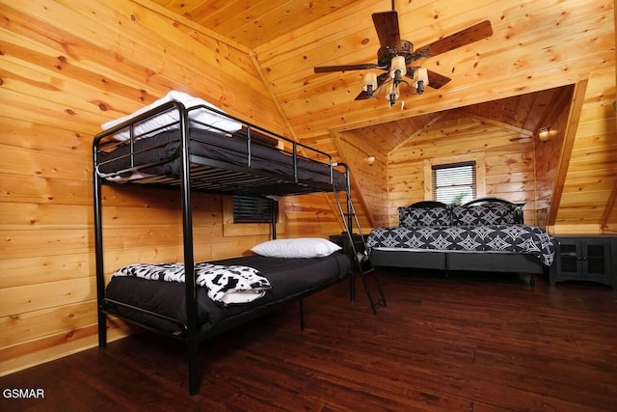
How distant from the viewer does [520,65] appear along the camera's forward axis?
2.46 m

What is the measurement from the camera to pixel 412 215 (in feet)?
15.8

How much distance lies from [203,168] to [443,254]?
3092 millimetres

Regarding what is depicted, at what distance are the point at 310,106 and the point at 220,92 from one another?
3.50ft

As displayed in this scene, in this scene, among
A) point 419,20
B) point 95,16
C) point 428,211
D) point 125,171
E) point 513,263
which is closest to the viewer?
point 125,171

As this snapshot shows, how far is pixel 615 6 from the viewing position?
136cm

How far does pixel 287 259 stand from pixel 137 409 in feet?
4.51

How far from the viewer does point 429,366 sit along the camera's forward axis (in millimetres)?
1489

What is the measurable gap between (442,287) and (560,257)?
1277 millimetres

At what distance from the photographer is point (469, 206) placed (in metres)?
4.66

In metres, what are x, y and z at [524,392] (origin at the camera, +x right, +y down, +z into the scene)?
(0.91, 0.78, 1.25)

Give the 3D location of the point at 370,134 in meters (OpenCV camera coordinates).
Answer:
(0.94, -1.08, 4.50)

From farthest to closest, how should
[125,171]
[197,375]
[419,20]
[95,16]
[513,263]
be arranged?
[513,263], [419,20], [95,16], [125,171], [197,375]

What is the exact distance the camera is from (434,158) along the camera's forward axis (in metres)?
5.25

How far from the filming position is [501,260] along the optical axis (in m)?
3.33

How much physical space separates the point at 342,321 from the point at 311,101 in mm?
2349

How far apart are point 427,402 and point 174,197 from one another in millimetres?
2089

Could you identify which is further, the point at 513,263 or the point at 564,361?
the point at 513,263

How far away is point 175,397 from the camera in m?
1.27

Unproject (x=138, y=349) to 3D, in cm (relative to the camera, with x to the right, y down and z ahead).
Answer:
(-101, 85, 176)

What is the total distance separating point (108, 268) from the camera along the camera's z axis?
1.92 m

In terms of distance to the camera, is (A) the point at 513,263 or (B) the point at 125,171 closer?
(B) the point at 125,171

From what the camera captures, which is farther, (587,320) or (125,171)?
(587,320)
